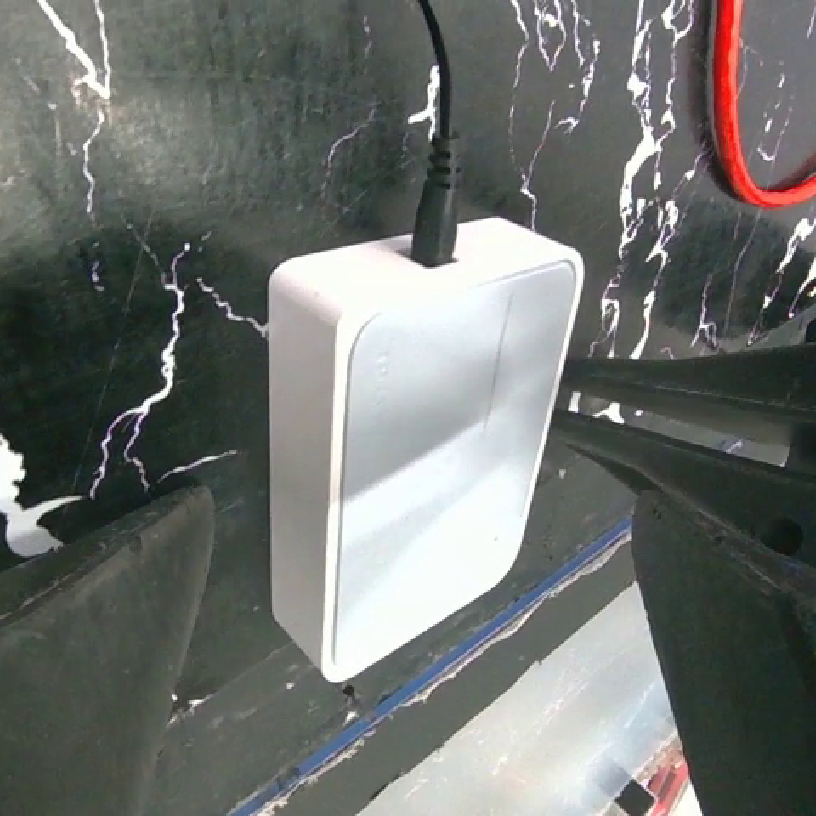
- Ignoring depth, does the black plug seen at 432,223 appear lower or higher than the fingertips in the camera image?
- Higher
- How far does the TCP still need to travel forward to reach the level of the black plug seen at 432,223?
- About 3.3 centimetres
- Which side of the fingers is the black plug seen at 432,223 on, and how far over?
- Right by 0.3 centimetres
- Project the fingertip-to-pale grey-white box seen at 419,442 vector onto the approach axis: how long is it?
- About 1.1 centimetres
